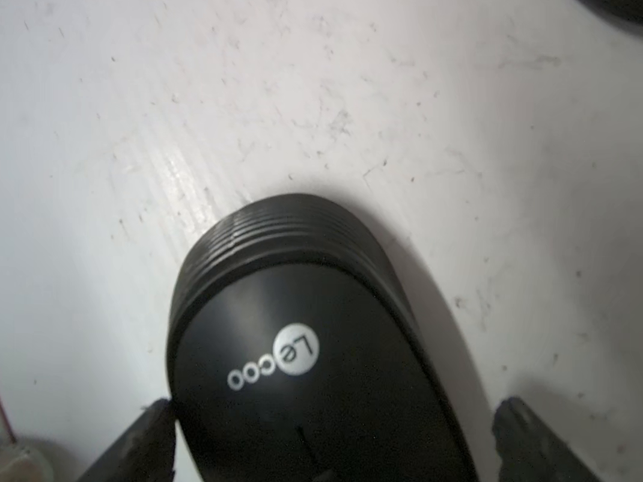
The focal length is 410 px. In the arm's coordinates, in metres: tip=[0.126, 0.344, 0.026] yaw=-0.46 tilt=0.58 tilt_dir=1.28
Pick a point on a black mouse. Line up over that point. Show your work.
Black mouse: at (326, 393)
Where the gripper would land: (339, 420)
Offset right in the picture ≈ -0.002 m
Offset up in the picture ≈ 0.010 m
Picture right, in the arm's axes = (cos(yaw), sin(yaw)) = (cos(-0.46), sin(-0.46)) = (0.896, -0.444)
Picture up, in the arm's axes = (-sin(yaw), cos(yaw)) = (0.444, 0.896)
Move = offset right × picture right + offset up × picture up = -0.002 × (0.896, -0.444) + 0.010 × (0.444, 0.896) = (0.003, 0.010) m
Goal = tip + move = (0.126, 0.344) + (0.003, 0.010) = (0.129, 0.354) m
Distance to move = √(0.003² + 0.010²) = 0.010 m
Already lined up (within 0.02 m)? 0.010 < 0.02, so yes
